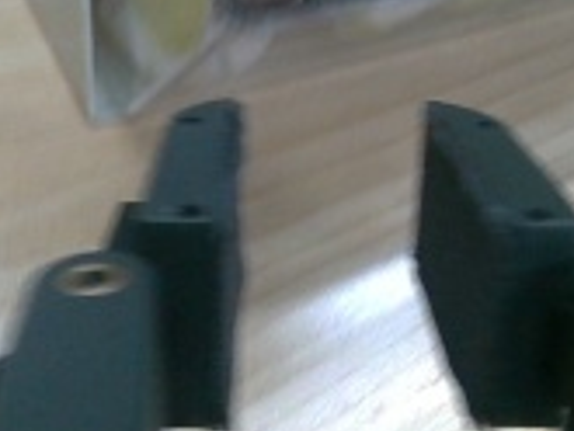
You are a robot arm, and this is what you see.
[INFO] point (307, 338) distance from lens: 188mm
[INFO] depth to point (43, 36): 219mm
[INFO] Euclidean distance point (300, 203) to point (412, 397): 60mm
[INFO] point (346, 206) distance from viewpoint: 213mm
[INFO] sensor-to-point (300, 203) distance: 210mm
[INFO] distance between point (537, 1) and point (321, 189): 133mm
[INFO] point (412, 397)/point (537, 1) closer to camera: point (412, 397)
